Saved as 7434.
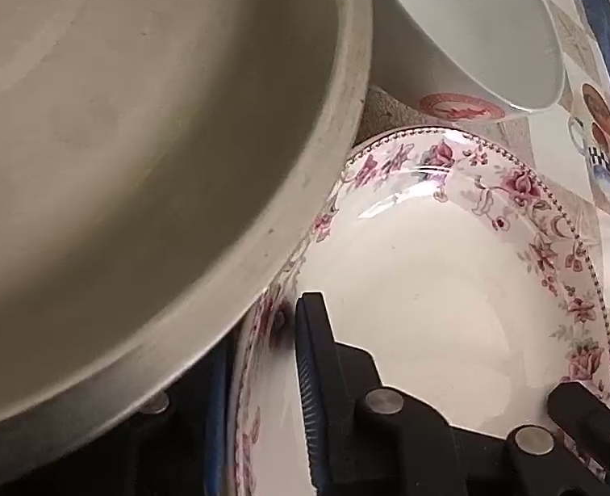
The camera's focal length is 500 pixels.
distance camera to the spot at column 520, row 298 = 19.1 centimeters.
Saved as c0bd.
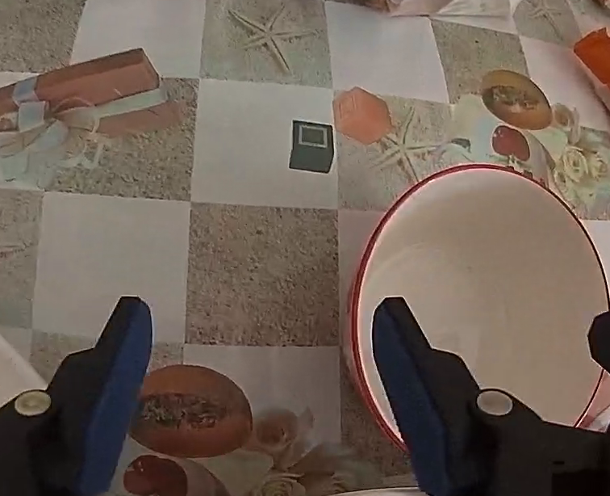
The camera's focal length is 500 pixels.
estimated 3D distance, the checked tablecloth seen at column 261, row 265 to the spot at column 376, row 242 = 6.6 centimeters.
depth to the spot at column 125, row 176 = 20.5 centimeters.
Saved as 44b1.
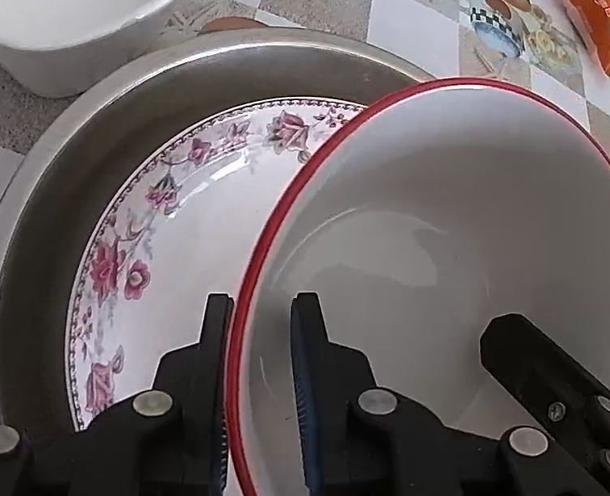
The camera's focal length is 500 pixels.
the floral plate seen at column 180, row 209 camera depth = 16.5 centimeters.
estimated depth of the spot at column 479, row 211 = 14.3 centimeters.
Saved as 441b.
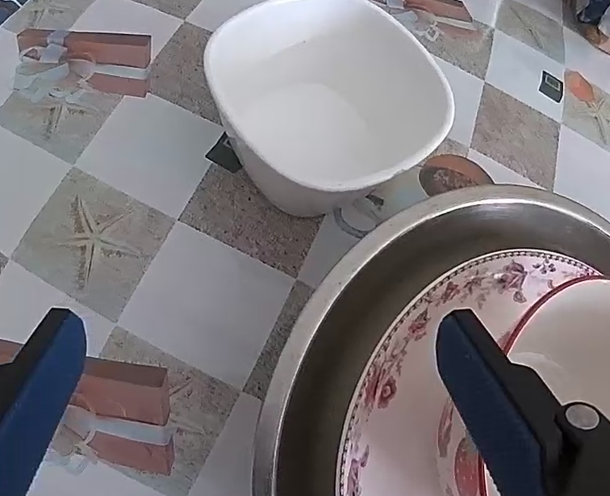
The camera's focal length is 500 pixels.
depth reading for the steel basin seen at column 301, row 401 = 16.6 centimeters.
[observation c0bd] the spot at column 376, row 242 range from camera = 16.0 centimeters.
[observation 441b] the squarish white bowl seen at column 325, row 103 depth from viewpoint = 27.7 centimeters.
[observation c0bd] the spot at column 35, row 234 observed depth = 19.1 centimeters.
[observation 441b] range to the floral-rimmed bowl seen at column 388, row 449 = 18.9 centimeters.
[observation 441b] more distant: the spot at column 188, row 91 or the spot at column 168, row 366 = The spot at column 188, row 91.
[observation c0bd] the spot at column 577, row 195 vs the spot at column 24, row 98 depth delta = 6.0 centimeters.
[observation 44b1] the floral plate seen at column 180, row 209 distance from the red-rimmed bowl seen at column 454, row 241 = 9.1 centimeters.
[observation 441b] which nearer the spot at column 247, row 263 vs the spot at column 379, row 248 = The spot at column 379, row 248.
